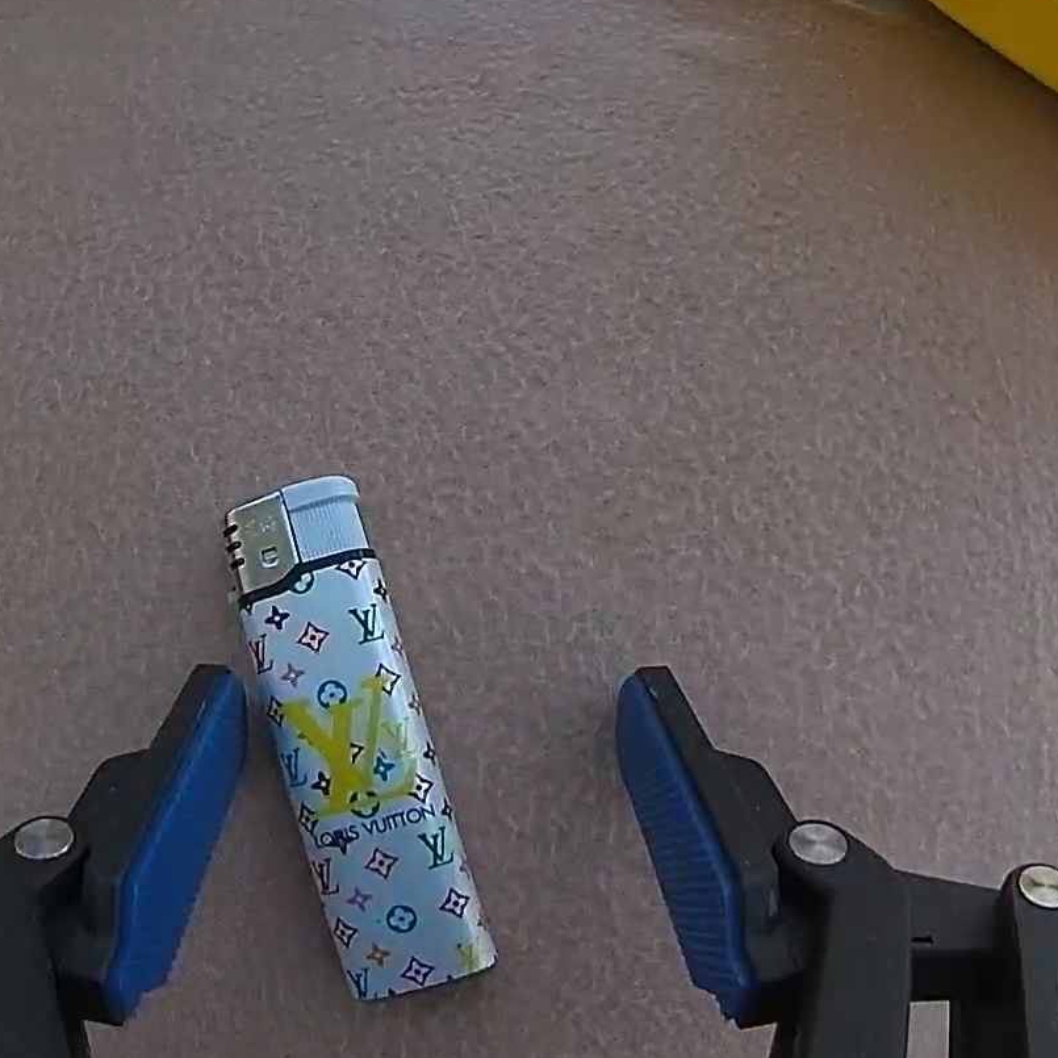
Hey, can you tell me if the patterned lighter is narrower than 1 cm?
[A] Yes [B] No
[B] No
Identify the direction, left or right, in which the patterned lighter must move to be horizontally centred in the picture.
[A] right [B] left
[A] right
